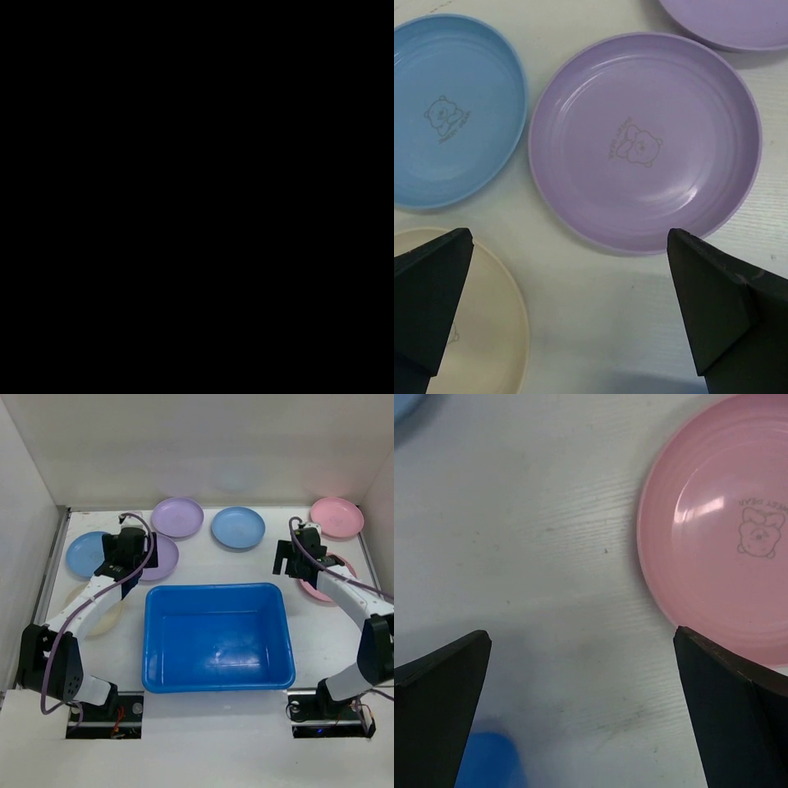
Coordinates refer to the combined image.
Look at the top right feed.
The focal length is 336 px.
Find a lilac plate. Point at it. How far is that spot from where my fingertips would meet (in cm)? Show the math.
Where the fingertips would meet: pixel (573, 236), depth ≈ 14.9 cm
Lilac plate: pixel (644, 143), depth ≈ 30.9 cm
Ahead = object depth − fingertip depth = 30.9 − 14.9 = 16.0 cm
Right of the fingertips ≈ 5.9 cm
Down from the fingertips ≈ -6.8 cm
Total distance = √(ahead² + right² + down²) = √(16.0² + 5.9² + (-6.8)²) = 18.4 cm
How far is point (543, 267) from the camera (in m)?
0.308
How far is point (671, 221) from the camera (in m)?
0.295
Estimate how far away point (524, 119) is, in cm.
30.3
